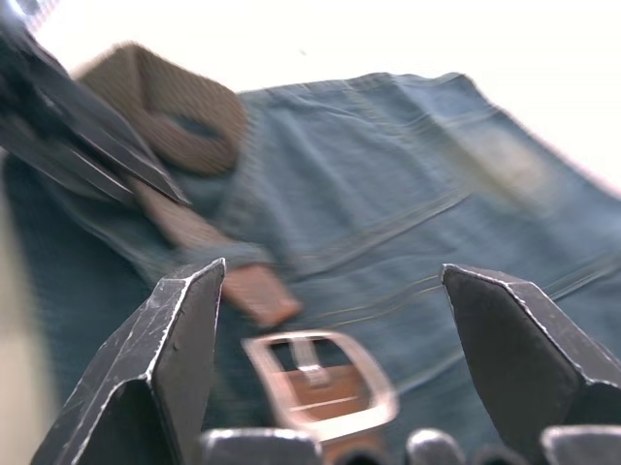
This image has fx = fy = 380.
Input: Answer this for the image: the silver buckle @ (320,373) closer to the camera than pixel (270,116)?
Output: Yes.
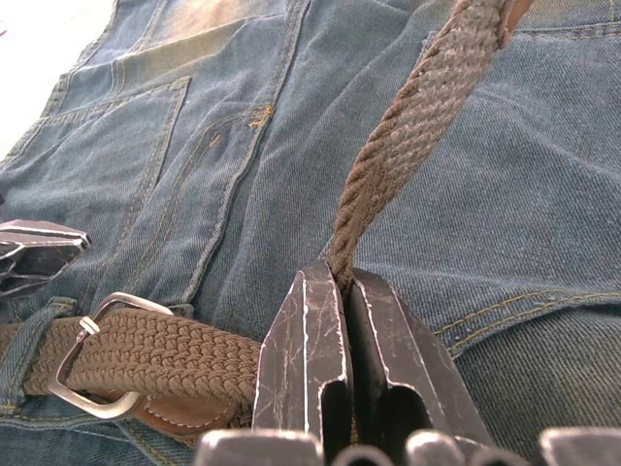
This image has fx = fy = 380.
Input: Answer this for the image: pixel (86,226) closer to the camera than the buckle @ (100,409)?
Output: No.
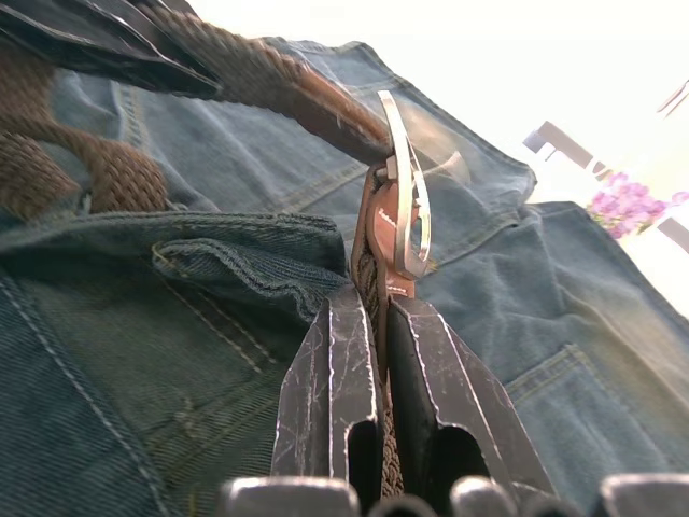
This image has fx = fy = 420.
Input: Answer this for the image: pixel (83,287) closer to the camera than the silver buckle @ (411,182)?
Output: No.
